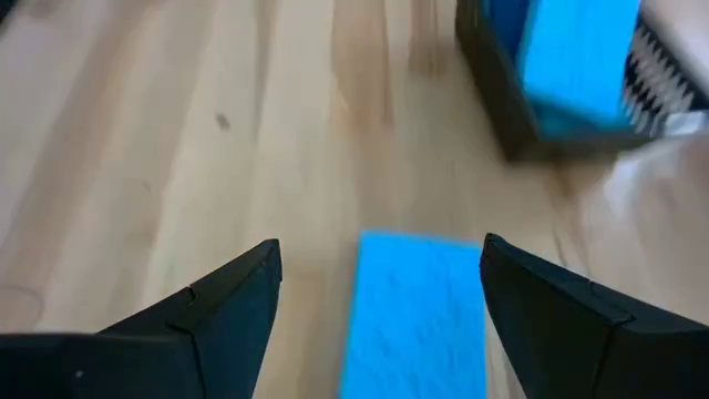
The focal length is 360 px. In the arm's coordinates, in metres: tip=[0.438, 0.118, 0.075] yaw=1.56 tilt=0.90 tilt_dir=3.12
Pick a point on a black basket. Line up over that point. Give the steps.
Black basket: at (663, 93)
Where the gripper would land: (370, 318)
Gap right in the picture ~ 0.170 m
Gap up in the picture ~ 0.119 m
Picture right, in the arm's axes = (cos(yaw), sin(yaw)) = (cos(1.56), sin(1.56)) = (0.011, 1.000)
Picture up, in the arm's axes = (-sin(yaw), cos(yaw)) = (-1.000, 0.011)
Move = gap right * picture right + gap up * picture up = 0.170 * (0.011, 1.000) + 0.119 * (-1.000, 0.011) = (-0.117, 0.171) m
Goal = tip + move = (0.438, 0.118) + (-0.117, 0.171) = (0.321, 0.289) m
Length of the move = sqrt((-0.117)**2 + 0.171**2) = 0.207 m
Lined up already (within 0.02 m)? 0.207 >= 0.02, so no
